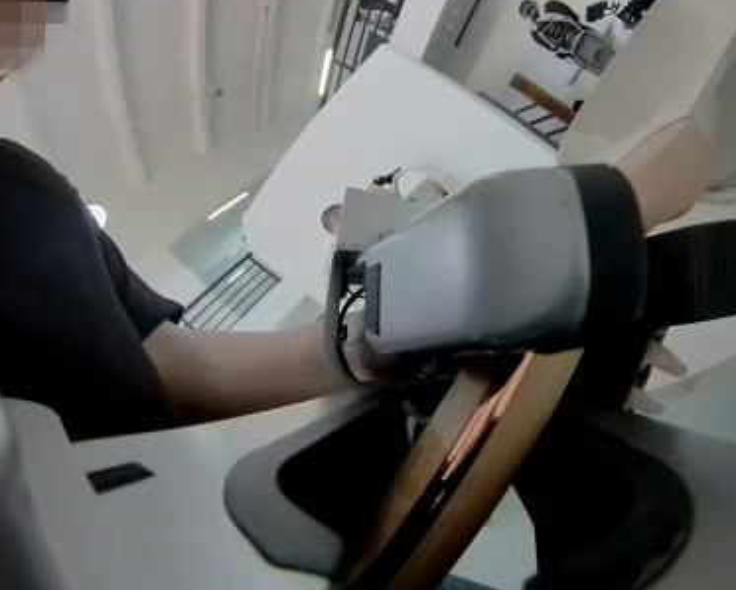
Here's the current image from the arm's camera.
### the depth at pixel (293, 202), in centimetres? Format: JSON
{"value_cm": 346.3}

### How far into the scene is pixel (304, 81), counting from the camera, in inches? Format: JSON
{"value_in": 246.8}

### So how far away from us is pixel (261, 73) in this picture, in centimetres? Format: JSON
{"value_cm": 529.8}

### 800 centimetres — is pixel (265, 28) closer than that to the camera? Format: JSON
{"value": true}

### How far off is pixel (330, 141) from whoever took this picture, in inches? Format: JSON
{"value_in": 98.3}

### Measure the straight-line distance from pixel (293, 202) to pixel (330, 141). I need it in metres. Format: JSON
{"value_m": 1.133}

